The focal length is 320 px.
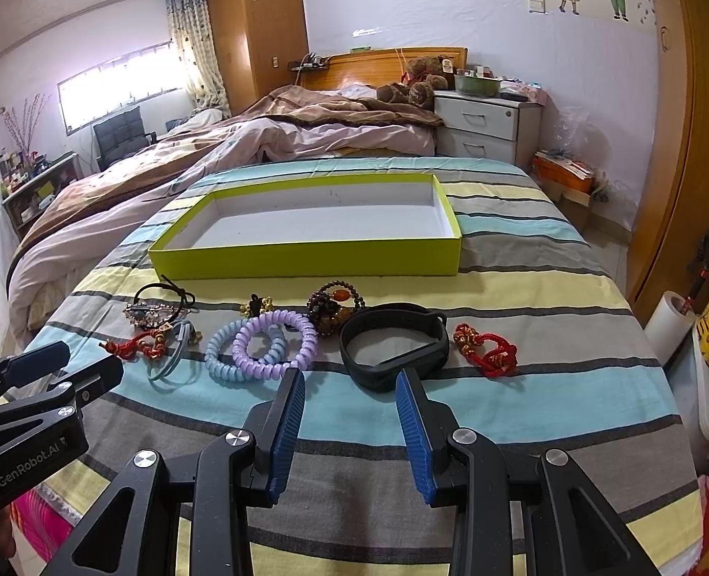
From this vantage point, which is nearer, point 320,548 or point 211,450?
point 211,450

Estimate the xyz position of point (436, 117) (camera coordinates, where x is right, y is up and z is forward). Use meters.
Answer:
(0.368, 0.761, 1.221)

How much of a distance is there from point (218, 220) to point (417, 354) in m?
0.31

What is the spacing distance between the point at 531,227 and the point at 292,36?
2.71 meters

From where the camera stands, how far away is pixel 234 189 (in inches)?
14.37

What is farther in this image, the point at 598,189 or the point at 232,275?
the point at 598,189

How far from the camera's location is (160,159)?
116.9 cm

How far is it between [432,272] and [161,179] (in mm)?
928

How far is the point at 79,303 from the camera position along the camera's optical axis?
0.806ft

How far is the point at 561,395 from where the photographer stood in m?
0.14

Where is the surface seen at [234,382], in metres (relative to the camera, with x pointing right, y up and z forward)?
(-0.073, -0.057, 0.175)

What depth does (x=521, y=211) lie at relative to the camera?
326 mm

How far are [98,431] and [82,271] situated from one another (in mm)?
671

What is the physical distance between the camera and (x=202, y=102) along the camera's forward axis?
229.6 centimetres

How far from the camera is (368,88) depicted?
1.69m

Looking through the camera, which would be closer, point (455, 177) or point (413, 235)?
point (413, 235)

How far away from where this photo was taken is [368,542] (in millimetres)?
100

